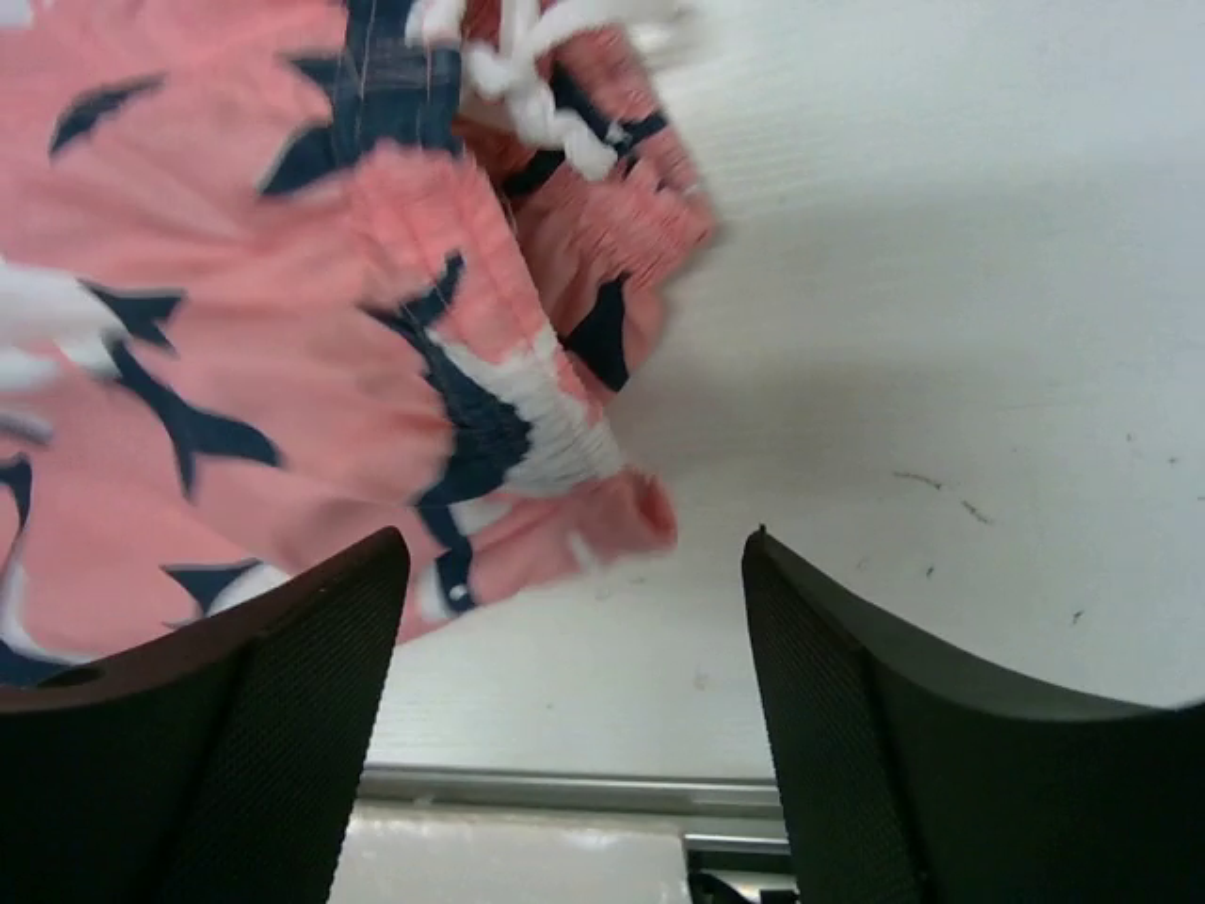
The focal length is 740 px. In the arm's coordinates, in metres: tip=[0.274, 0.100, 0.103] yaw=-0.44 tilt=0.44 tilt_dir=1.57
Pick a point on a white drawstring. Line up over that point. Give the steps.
White drawstring: at (503, 74)
Going straight down, the gripper lands at: (643, 376)
Error right in the image ≈ -0.028 m
Error up in the image ≈ 0.084 m
Image right, in the arm's axes = (cos(yaw), sin(yaw)) = (cos(-0.44), sin(-0.44)) = (0.905, -0.426)
Image up, in the arm's axes = (-sin(yaw), cos(yaw)) = (0.426, 0.905)
Move = error right × image right + error up × image up = -0.028 × (0.905, -0.426) + 0.084 × (0.426, 0.905) = (0.010, 0.088) m
Goal = tip + move = (0.274, 0.100) + (0.010, 0.088) = (0.284, 0.188) m
Length of the move = √(0.010² + 0.088²) = 0.089 m
Lined up to begin with (within 0.02 m)? 0.089 ≥ 0.02, so no
